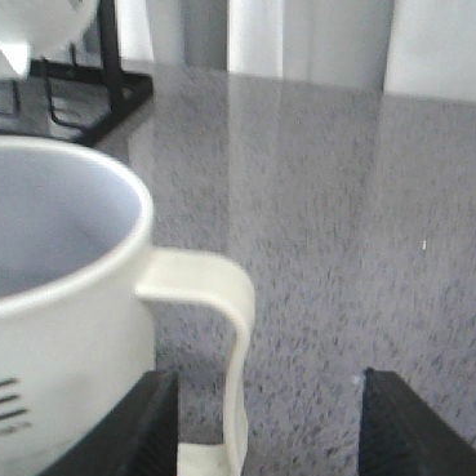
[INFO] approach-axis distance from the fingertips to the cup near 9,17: 26 cm.
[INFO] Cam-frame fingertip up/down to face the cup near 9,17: Up.
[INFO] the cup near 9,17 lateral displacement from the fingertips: 14 cm left.
